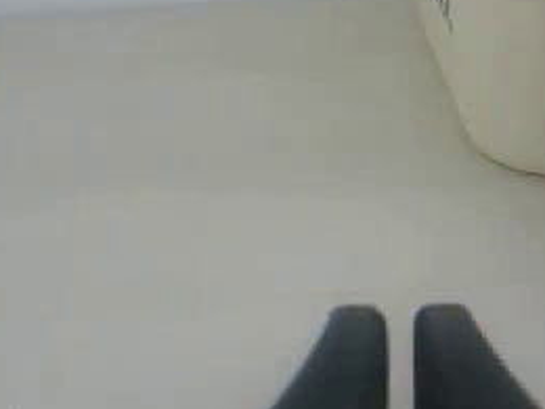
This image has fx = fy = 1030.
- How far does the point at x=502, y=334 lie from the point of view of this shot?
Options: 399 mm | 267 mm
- 399 mm
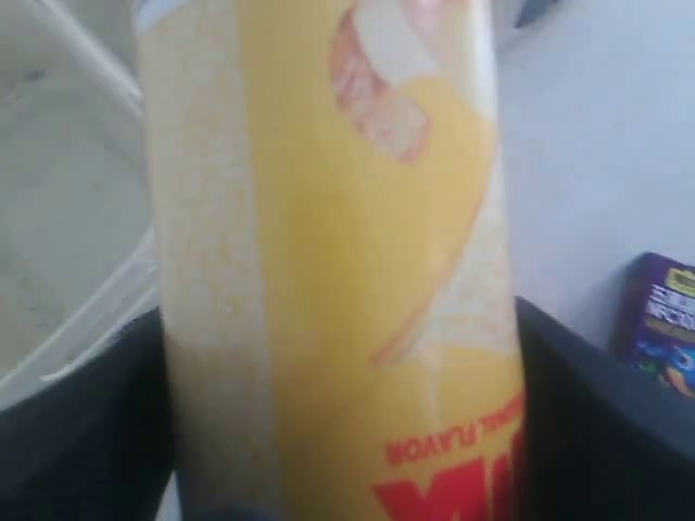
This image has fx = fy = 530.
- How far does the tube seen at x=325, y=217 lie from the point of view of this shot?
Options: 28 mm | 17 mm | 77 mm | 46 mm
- 77 mm
